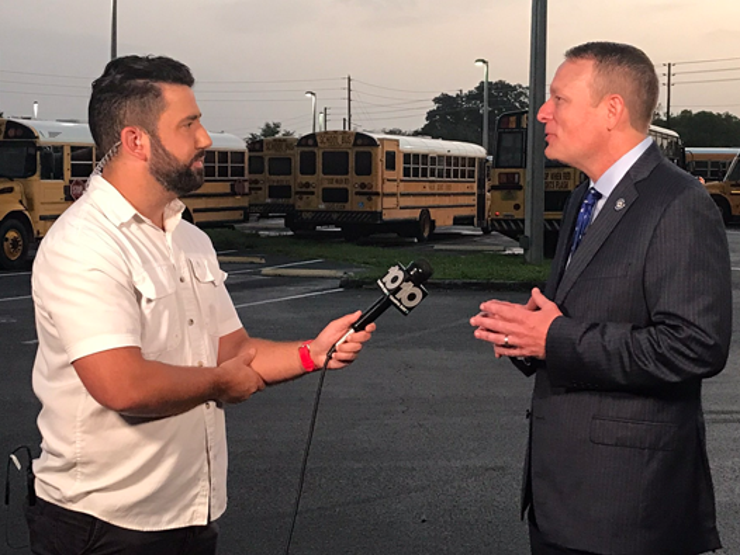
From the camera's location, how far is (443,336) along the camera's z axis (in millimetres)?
11498

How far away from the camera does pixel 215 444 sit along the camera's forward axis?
2.86 m

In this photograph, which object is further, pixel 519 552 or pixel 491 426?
pixel 491 426

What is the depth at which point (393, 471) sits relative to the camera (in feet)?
20.7

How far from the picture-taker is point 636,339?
8.78 feet

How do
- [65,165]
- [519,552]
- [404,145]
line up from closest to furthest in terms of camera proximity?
[519,552]
[65,165]
[404,145]

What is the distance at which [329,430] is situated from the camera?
7316 mm

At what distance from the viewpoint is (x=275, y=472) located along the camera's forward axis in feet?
20.6

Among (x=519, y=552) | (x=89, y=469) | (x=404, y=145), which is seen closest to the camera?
(x=89, y=469)

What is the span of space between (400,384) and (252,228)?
93.0 ft

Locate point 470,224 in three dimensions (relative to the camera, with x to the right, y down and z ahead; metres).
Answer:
(2.98, -1.59, 33.08)

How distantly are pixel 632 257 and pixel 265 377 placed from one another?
1.02 meters

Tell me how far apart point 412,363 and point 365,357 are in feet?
1.75

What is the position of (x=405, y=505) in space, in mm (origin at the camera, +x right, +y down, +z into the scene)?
(183, 1162, 5678)

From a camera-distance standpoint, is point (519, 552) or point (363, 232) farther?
point (363, 232)

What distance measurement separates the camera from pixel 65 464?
8.78ft

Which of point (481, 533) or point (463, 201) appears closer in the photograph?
point (481, 533)

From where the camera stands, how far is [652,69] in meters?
2.99

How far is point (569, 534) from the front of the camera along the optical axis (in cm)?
279

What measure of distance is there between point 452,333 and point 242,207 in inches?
686

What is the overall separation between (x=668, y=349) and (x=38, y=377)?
60.7 inches

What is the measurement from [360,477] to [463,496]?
655 millimetres

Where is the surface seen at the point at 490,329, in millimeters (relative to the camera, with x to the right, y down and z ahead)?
(313, 135, 2895)
